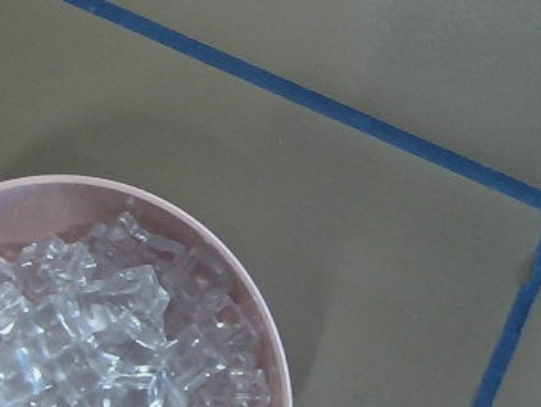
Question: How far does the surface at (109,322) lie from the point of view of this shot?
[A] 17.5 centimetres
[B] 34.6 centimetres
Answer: B

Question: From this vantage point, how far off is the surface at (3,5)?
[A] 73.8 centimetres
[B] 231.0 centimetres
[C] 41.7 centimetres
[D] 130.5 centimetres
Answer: C

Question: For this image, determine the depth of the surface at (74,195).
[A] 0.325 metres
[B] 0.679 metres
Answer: A

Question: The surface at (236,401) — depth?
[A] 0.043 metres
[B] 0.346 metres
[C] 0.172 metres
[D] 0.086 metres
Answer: B

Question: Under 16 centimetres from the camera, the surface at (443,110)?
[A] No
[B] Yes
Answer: A

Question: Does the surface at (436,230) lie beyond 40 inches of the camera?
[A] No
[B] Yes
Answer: A

